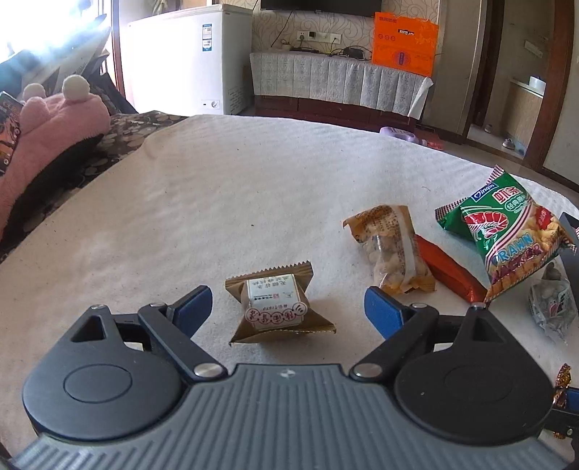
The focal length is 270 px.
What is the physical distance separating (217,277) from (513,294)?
27.0 cm

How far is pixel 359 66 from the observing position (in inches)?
57.60

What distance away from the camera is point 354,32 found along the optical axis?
165.2cm

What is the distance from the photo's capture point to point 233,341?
14.4 centimetres

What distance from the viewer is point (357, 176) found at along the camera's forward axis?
325 millimetres

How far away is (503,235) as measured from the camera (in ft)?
0.575

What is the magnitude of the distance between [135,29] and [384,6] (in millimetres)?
1892

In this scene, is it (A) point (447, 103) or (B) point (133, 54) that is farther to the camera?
(A) point (447, 103)

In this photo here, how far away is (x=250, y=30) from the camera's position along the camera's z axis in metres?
1.670

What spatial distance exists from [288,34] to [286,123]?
1879mm

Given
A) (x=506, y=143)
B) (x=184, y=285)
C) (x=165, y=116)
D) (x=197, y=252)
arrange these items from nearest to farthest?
(x=184, y=285), (x=197, y=252), (x=165, y=116), (x=506, y=143)

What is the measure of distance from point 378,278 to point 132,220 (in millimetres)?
238

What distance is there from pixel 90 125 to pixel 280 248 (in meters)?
0.379

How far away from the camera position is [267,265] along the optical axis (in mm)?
211

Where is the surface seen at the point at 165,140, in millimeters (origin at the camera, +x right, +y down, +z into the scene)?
(-206, -140, 400)

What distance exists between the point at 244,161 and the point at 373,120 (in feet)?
5.291

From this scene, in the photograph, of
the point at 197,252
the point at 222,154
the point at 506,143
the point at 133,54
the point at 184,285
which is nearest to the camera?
the point at 184,285

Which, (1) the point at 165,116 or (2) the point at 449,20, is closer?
(1) the point at 165,116

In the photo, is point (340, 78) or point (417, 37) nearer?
point (417, 37)

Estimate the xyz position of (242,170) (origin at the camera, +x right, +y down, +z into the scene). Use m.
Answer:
(-0.057, -0.068, 0.326)

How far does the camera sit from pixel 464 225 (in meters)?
0.230

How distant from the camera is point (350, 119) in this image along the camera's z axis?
5.689 ft

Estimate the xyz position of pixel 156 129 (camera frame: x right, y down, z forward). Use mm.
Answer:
(-261, -187, 461)
